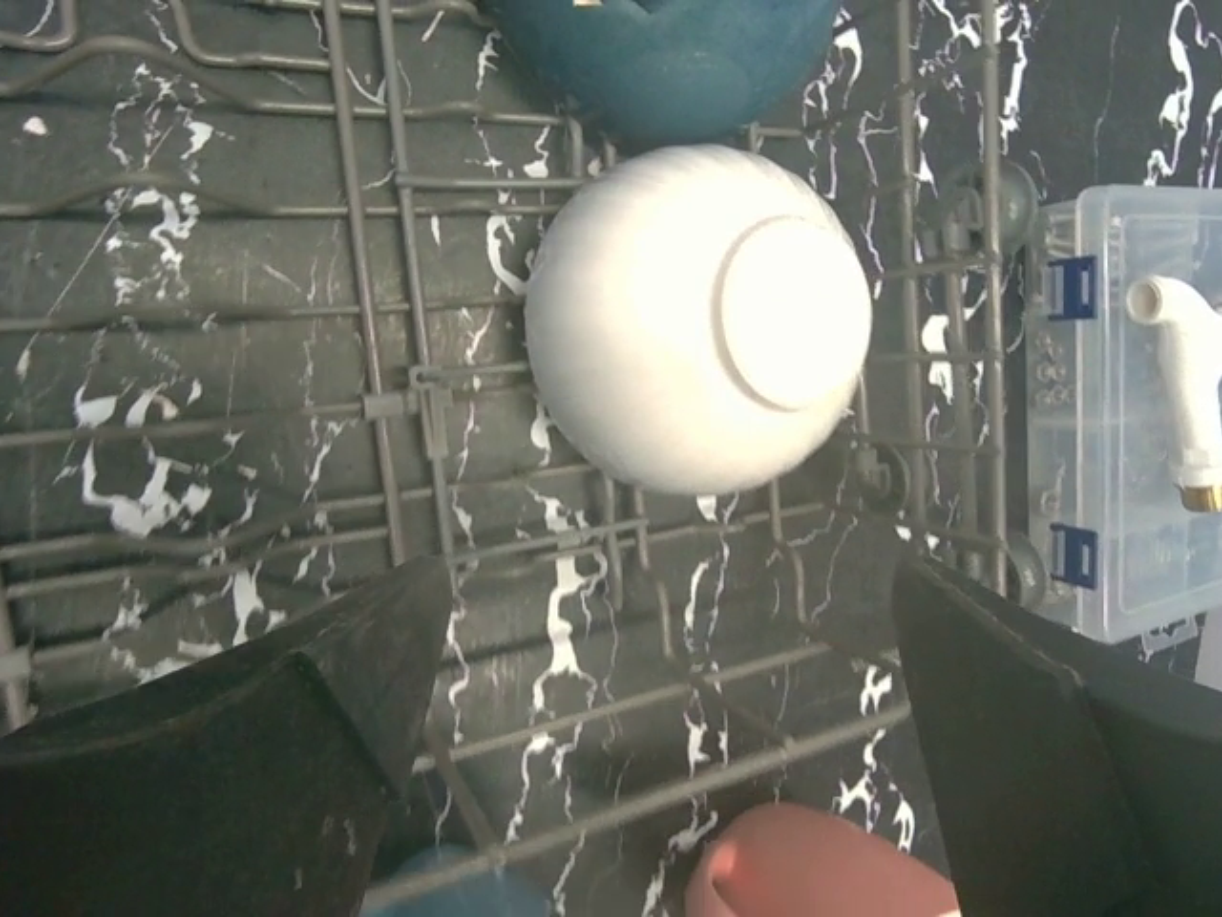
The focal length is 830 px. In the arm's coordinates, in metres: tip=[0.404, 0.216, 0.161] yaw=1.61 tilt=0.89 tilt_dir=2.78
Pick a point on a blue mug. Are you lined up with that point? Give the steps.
Blue mug: pixel (671, 67)
Spot straight below the gripper: (470, 492)
Offset right in the picture ≈ 0.048 m
Offset up in the picture ≈ 0.124 m
Picture right, in the arm's axes = (cos(yaw), sin(yaw)) = (cos(1.61), sin(1.61)) = (-0.039, 0.999)
Picture up, in the arm's axes = (-sin(yaw), cos(yaw)) = (-0.999, -0.039)
Move = offset right × picture right + offset up × picture up = 0.048 × (-0.039, 0.999) + 0.124 × (-0.999, -0.039) = (-0.126, 0.043) m
Goal = tip + move = (0.404, 0.216) + (-0.126, 0.043) = (0.278, 0.259) m
Length of the move = √((-0.126)² + 0.043²) = 0.133 m
Lined up (within 0.02 m)? 0.133 ≥ 0.02, so no
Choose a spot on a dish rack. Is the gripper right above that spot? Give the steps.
Dish rack: pixel (413, 396)
Spot straight below the gripper: (470, 492)
Offset right in the picture ≈ -0.018 m
Offset up in the picture ≈ 0.032 m
Picture right, in the arm's axes = (cos(yaw), sin(yaw)) = (cos(1.61), sin(1.61)) = (-0.039, 0.999)
Picture up, in the arm's axes = (-sin(yaw), cos(yaw)) = (-0.999, -0.039)
Move = offset right × picture right + offset up × picture up = -0.018 × (-0.039, 0.999) + 0.032 × (-0.999, -0.039) = (-0.031, -0.019) m
Goal = tip + move = (0.404, 0.216) + (-0.031, -0.019) = (0.373, 0.197) m
Length of the move = √((-0.031)² + (-0.019)²) = 0.036 m
Lined up (within 0.02 m)? 0.036 ≥ 0.02, so no
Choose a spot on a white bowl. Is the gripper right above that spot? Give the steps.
White bowl: pixel (699, 295)
Spot straight below the gripper: (470, 492)
Offset right in the picture ≈ 0.049 m
Offset up in the picture ≈ 0.058 m
Picture right, in the arm's axes = (cos(yaw), sin(yaw)) = (cos(1.61), sin(1.61)) = (-0.039, 0.999)
Picture up, in the arm's axes = (-sin(yaw), cos(yaw)) = (-0.999, -0.039)
Move = offset right × picture right + offset up × picture up = 0.049 × (-0.039, 0.999) + 0.058 × (-0.999, -0.039) = (-0.060, 0.047) m
Goal = tip + move = (0.404, 0.216) + (-0.060, 0.047) = (0.344, 0.263) m
Length of the move = √((-0.060)² + 0.047²) = 0.076 m
Lined up (within 0.02 m)? 0.076 ≥ 0.02, so no
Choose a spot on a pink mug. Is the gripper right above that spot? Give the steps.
Pink mug: pixel (795, 864)
Spot straight below the gripper: (470, 492)
Offset right in the picture ≈ 0.100 m
Offset up in the picture ≈ -0.132 m
Picture right, in the arm's axes = (cos(yaw), sin(yaw)) = (cos(1.61), sin(1.61)) = (-0.039, 0.999)
Picture up, in the arm's axes = (-sin(yaw), cos(yaw)) = (-0.999, -0.039)
Move = offset right × picture right + offset up × picture up = 0.100 × (-0.039, 0.999) + (-0.132) × (-0.999, -0.039) = (0.128, 0.105) m
Goal = tip + move = (0.404, 0.216) + (0.128, 0.105) = (0.532, 0.321) m
Length of the move = √(0.128² + 0.105²) = 0.166 m
Lined up (within 0.02 m)? 0.166 ≥ 0.02, so no
